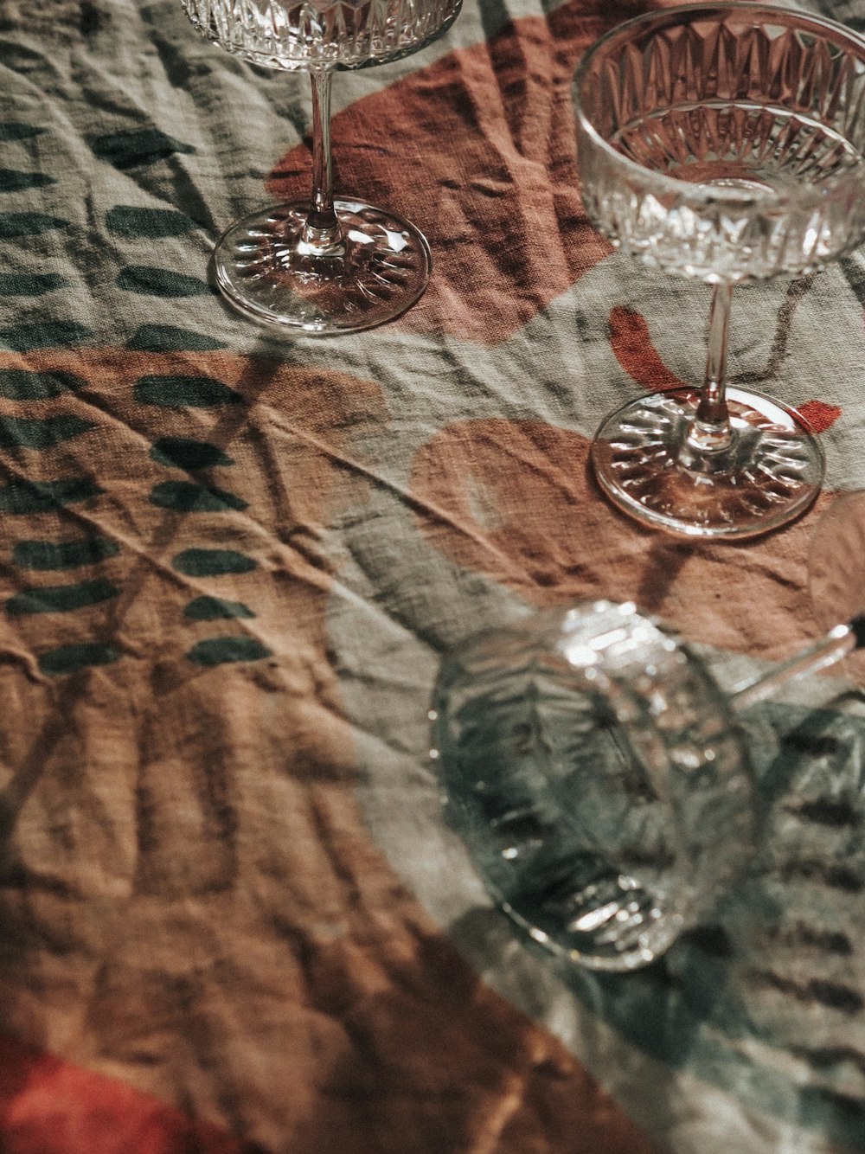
The estimated length of the glass foot at (728, 477) is 0.07 meters.
The distance from the glass stem at (323, 176) to the glass foot at (728, 477) is 0.17 meters.
